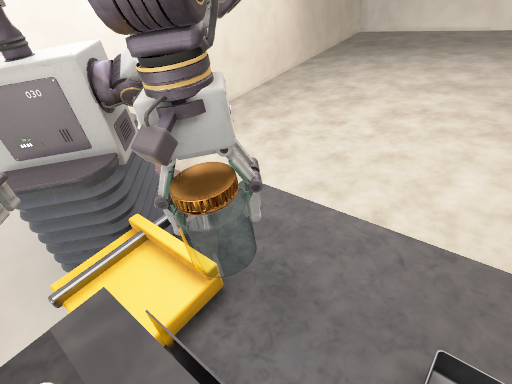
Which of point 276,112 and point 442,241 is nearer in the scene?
point 442,241

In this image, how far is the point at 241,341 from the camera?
0.546m

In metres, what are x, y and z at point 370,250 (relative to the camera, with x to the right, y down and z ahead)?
(0.250, 0.128, 0.667)

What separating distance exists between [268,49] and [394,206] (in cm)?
335.6

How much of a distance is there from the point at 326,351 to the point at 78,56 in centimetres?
80.0

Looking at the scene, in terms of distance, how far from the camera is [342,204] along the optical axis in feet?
7.141

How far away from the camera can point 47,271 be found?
1.306m

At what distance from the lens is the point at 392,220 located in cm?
198.3

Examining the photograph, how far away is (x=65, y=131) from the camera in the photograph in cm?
78.0

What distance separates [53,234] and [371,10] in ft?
23.296

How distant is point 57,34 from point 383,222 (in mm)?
2941

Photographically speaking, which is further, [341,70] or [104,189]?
[341,70]

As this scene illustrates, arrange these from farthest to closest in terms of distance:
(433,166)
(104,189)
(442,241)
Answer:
1. (433,166)
2. (442,241)
3. (104,189)

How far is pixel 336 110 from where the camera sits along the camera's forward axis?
346.8 cm

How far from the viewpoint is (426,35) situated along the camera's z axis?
548.0 cm

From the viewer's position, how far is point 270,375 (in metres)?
0.494

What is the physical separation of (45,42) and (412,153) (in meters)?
3.156

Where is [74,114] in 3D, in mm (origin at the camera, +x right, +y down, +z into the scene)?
(-451, -193, 757)

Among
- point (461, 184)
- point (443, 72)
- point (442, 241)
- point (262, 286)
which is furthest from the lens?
point (443, 72)

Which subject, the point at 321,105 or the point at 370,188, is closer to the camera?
the point at 370,188

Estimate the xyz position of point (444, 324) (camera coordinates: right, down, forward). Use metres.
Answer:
(0.321, 0.226, 0.519)

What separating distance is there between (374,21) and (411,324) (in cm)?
710.9

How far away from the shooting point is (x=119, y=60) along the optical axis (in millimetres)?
747
